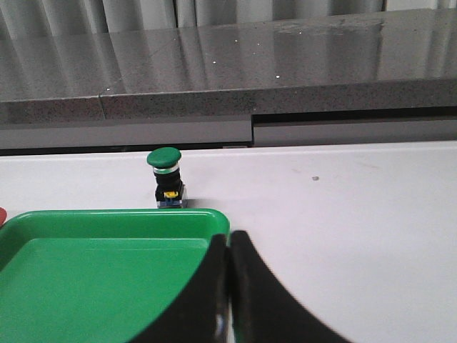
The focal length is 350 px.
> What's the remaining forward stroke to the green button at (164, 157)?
About 0.267 m along the axis.
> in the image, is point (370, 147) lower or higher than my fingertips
In the image, point (370, 147) appears higher than the fingertips.
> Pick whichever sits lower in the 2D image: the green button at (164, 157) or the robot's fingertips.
In the 2D image, the robot's fingertips appear lower than the green button at (164, 157).
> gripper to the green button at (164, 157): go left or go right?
Hmm, left.
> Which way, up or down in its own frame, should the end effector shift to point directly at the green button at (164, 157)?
Move down.
